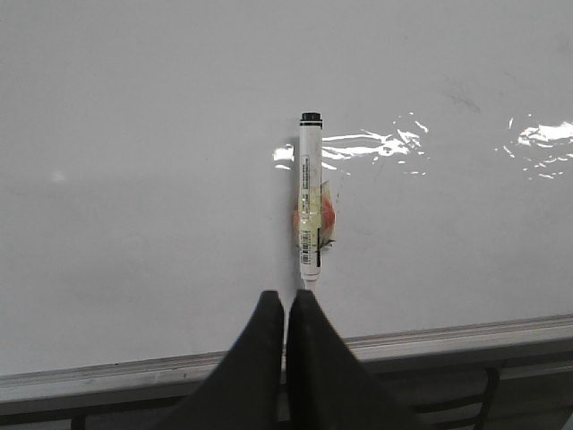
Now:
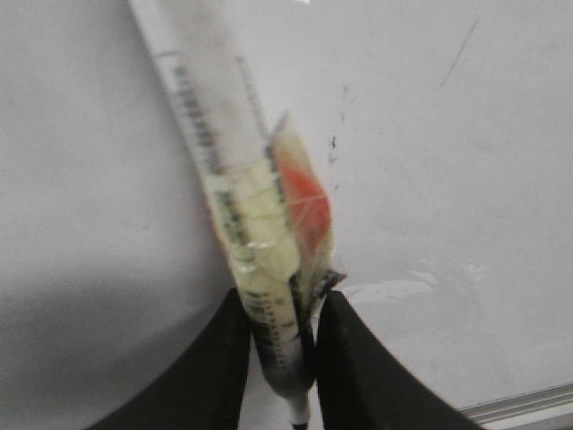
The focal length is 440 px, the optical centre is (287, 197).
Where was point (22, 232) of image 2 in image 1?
[232, 214]
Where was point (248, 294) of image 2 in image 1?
[303, 231]
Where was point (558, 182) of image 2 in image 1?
[421, 221]
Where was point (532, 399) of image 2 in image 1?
[429, 337]
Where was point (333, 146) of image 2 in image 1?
[337, 196]
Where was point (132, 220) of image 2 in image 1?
[267, 215]
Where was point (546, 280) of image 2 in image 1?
[424, 266]
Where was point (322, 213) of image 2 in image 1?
[332, 219]
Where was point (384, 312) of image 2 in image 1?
[355, 270]
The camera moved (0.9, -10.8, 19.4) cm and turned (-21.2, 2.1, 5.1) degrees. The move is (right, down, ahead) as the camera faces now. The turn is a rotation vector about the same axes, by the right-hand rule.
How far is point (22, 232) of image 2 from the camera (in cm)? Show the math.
Match in image 1: (232, 214)
Lens distortion: small
Corrected for the turn = (232, 214) rotated by (21.2, -2.1, -5.1) degrees = (206, 52)
Disparity in x = 206 - 22 = 184 px
Pixels from centre = 206 - 287 = -81 px
Depth = (focal length × move right - pixels from centre × move ahead) / disparity = (440 × 0.9 - (-81) × 19.4) / 184 = (396 - (-1571.4)) / 184 = 1967.4 / 184 = 10.7 cm
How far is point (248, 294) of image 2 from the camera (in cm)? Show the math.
Match in image 1: (303, 231)
Lens distortion: small
Corrected for the turn = (303, 231) rotated by (21.2, -2.1, -5.1) degrees = (283, 64)
Disparity in y = 64 - 294 = -230 px
Pixels from centre = 64 - 197 = -133 px
Depth = (focal length × move down - pixels from centre × move ahead) / disparity = (440 × (-10.8) - (-133) × 19.4) / (-230) = (-4752 - (-2580.2)) / (-230) = -2171.8 / (-230) = 9.4 cm
